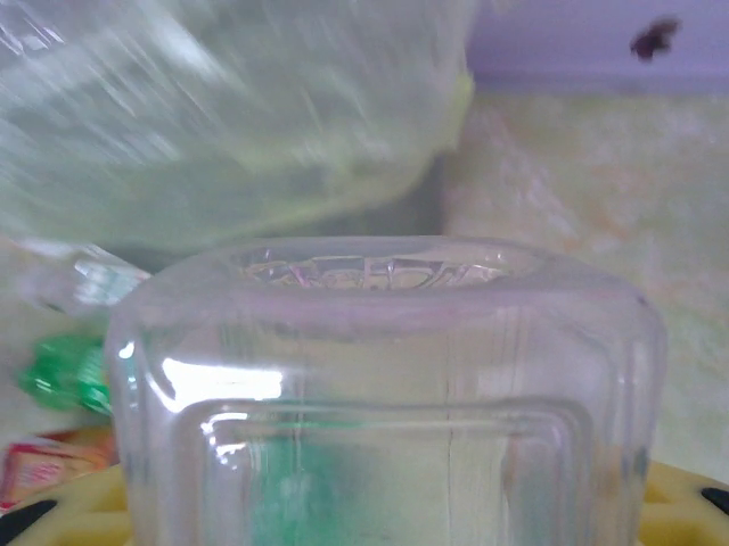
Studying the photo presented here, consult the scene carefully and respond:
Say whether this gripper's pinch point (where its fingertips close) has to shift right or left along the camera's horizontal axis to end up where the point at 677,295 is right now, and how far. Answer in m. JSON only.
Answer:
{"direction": "right", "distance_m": 0.219}

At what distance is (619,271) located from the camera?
328 millimetres

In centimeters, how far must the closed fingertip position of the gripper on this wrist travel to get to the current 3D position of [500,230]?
29.9

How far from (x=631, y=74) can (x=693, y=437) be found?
31.6 centimetres

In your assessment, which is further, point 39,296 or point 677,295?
point 39,296

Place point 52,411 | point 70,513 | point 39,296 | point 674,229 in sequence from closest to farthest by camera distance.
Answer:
point 70,513 → point 674,229 → point 52,411 → point 39,296

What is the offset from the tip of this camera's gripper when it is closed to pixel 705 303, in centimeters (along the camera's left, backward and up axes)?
(-23.5, -21.5, 1.6)

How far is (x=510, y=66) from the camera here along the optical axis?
16.63 inches

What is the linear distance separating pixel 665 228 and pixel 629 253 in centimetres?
3.5

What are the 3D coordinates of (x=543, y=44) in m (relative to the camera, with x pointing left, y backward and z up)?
(-0.162, -0.404, 0.211)

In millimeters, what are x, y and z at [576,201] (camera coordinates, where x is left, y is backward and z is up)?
(-170, -358, 58)

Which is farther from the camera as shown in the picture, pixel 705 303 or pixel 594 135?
pixel 594 135

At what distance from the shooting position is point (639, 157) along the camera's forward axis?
0.36 meters

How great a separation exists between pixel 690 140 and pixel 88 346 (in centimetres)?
50.4

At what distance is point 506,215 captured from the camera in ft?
1.20

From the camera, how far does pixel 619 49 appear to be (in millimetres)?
392

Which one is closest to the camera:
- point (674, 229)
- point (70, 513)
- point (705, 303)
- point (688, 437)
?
point (70, 513)

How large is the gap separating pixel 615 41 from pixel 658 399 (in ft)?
1.00

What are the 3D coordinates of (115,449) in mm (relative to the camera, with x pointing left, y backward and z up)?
(170, -296, -119)

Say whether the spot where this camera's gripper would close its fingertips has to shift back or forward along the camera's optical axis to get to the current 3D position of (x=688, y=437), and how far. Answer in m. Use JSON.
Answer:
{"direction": "forward", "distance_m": 0.186}

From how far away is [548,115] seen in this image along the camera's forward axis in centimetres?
39.6

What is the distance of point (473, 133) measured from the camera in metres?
0.41

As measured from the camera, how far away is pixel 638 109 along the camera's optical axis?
1.247 ft

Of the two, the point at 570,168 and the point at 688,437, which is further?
the point at 570,168

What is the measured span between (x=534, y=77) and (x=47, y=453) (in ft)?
1.66

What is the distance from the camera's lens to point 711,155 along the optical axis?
1.147 feet
